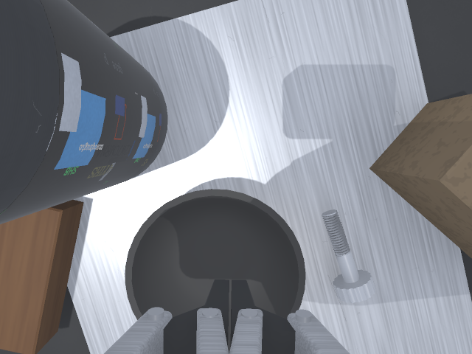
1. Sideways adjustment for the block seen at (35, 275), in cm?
8.9 left
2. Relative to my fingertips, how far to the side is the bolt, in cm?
5.9 right
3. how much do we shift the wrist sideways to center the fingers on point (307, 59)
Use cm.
3.8 right
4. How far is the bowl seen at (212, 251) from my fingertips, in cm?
4.9
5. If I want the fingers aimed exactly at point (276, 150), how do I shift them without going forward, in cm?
2.3 right, then 5.4 up
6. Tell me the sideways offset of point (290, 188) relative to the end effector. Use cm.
3.1 right
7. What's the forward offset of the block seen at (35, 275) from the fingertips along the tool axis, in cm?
2.9
